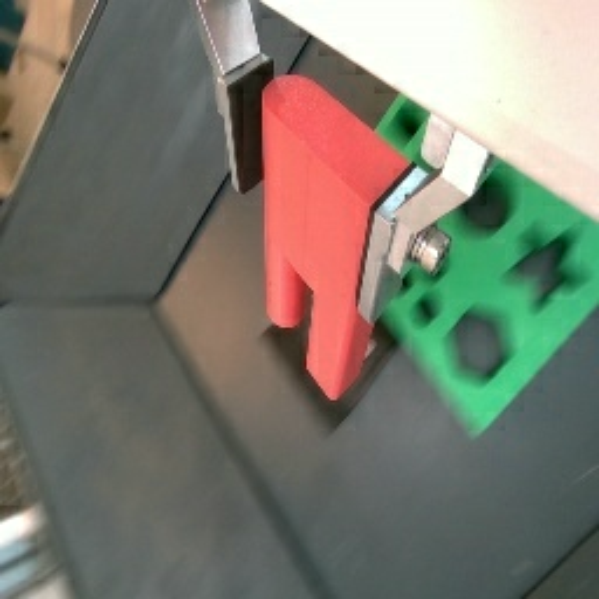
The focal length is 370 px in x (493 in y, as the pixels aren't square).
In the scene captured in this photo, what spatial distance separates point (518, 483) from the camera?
0.355 meters

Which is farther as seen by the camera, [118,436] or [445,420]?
[118,436]

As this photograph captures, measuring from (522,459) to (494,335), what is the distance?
10.4 centimetres

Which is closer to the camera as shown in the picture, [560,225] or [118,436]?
[560,225]

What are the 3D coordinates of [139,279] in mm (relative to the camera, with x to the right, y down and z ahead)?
(-226, -22, 537)

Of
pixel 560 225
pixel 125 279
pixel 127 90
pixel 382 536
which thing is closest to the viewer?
pixel 560 225

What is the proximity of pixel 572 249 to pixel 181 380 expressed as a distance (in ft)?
1.496

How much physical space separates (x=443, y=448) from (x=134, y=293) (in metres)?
0.445

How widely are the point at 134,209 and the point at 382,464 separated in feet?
1.333

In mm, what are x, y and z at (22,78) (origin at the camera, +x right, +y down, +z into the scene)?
(-1395, -857, 1869)

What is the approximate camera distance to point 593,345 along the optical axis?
13.29 inches

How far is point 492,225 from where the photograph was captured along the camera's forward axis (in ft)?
1.098

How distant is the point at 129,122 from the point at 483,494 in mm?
524

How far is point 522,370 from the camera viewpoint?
31.6cm

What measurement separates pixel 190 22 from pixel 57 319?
14.01 inches

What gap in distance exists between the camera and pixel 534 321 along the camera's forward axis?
0.315 m

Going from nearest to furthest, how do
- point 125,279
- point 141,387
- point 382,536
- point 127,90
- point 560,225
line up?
point 560,225, point 382,536, point 127,90, point 141,387, point 125,279

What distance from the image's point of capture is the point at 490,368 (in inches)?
13.09

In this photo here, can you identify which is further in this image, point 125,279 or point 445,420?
point 125,279

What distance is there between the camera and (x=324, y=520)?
1.417 feet

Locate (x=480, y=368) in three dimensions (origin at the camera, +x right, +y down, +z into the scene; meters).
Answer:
(0.175, 0.048, 0.336)

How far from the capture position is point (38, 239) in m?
0.495

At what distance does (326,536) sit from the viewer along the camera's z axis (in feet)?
1.410
